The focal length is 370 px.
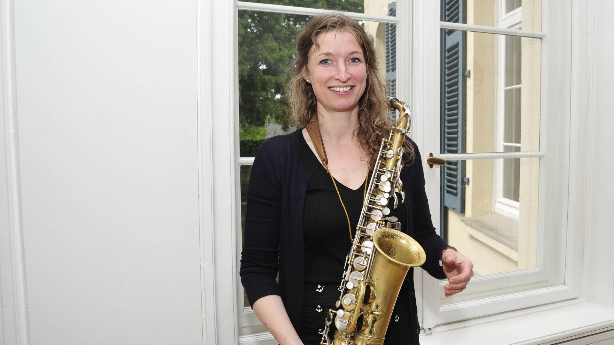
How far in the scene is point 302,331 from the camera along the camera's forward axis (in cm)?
116

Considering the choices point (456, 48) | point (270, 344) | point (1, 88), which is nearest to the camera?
point (1, 88)

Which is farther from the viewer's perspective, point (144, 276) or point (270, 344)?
point (270, 344)

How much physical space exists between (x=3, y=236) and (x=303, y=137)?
0.99m

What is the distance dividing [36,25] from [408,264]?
4.40ft

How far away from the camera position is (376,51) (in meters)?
1.33

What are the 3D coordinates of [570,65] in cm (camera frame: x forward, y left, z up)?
(202, -143, 58)

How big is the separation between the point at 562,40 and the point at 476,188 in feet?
3.08

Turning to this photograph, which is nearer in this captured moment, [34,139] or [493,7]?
[34,139]

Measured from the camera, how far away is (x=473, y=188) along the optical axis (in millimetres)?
1959

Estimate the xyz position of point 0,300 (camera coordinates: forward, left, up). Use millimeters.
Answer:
(1173, 964, -403)

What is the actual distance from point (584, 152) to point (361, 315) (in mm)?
1741

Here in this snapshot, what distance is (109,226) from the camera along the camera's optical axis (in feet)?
4.15

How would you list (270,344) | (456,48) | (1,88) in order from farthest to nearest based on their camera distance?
(456,48), (270,344), (1,88)

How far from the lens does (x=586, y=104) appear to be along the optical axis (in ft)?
6.61

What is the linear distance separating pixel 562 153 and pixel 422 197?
1256 millimetres

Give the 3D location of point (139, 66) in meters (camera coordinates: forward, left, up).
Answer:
(1.27, 0.57, 0.36)

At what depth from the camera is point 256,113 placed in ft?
5.31

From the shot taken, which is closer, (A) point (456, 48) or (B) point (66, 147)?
(B) point (66, 147)

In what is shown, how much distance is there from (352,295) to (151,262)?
733 mm

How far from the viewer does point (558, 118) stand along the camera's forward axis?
2.04 meters

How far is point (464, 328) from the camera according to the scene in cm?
183

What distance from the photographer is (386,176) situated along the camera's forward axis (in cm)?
117
